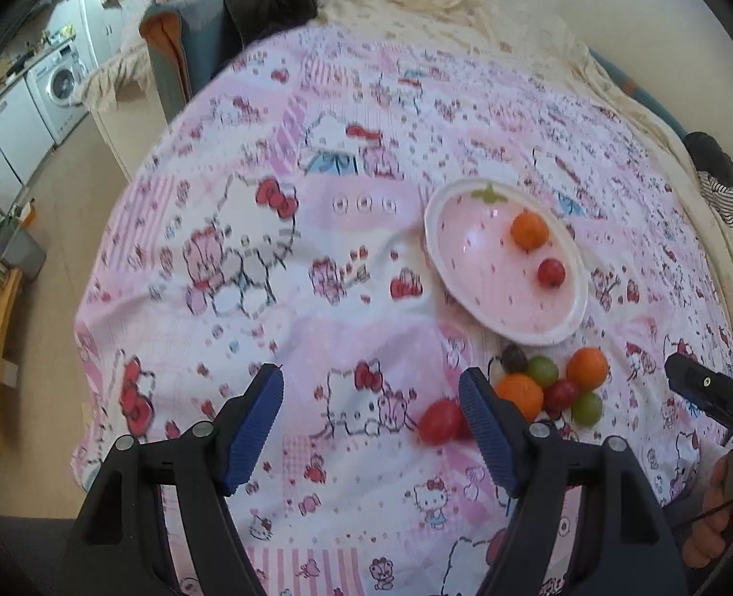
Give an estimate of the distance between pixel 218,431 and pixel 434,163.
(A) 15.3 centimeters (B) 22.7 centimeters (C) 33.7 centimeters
C

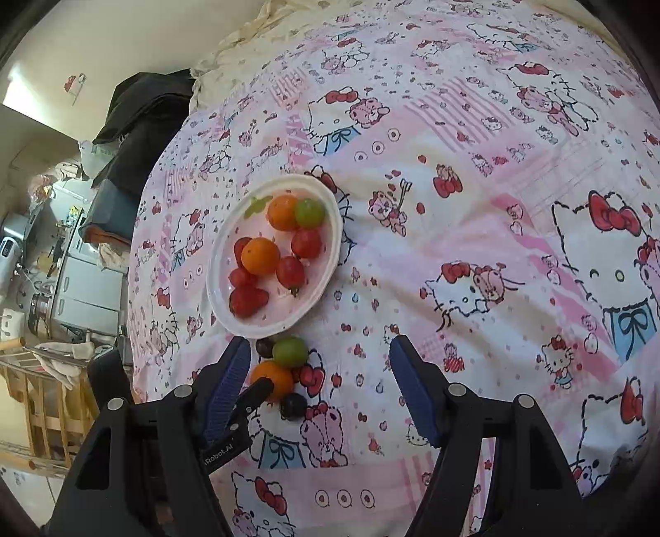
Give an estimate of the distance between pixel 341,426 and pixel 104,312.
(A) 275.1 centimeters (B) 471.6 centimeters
A

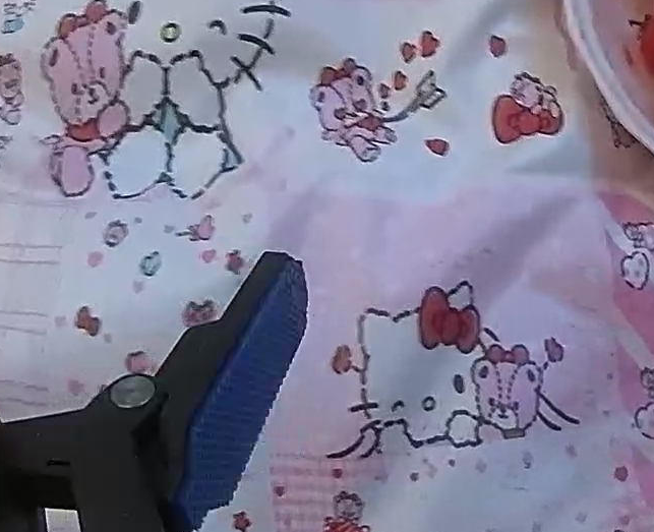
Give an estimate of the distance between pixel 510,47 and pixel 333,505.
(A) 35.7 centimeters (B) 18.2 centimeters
B

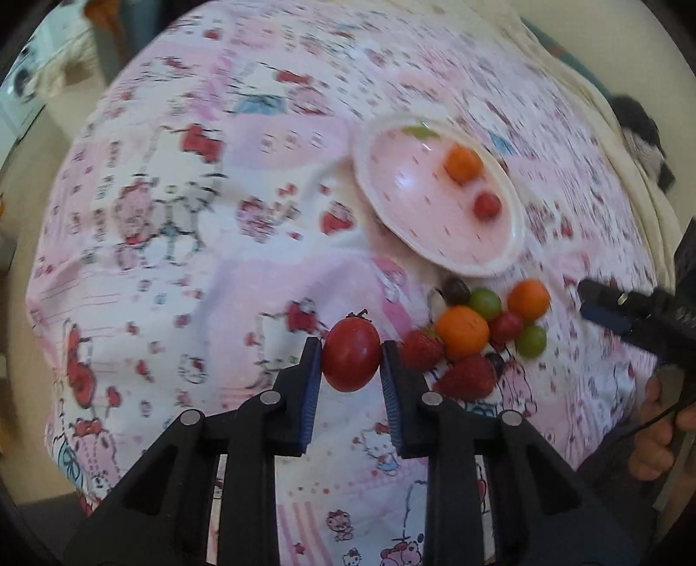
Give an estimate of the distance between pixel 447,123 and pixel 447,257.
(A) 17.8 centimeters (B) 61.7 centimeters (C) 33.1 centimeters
A

